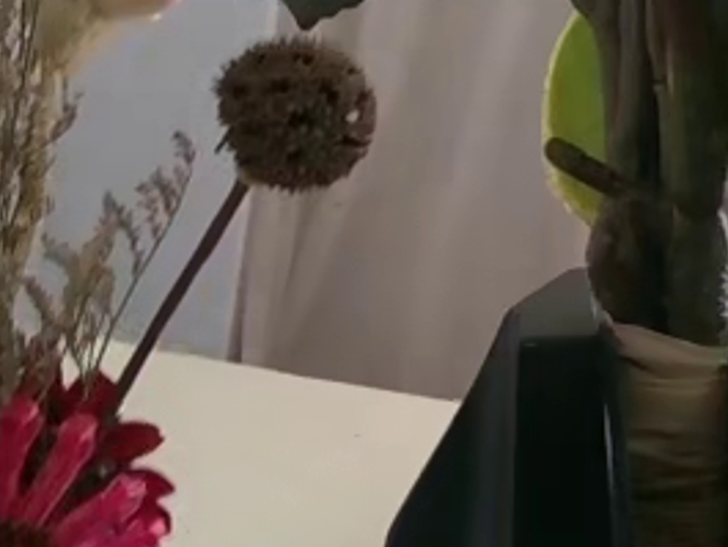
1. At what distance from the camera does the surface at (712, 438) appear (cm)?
about 7.6 centimeters
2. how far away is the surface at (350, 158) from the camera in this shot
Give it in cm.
about 19.8 centimeters
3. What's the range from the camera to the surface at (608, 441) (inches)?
about 2.8 inches
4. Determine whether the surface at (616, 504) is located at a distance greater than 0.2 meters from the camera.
no
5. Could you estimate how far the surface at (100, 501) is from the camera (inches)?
about 7.6 inches
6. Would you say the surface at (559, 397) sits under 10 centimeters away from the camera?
yes
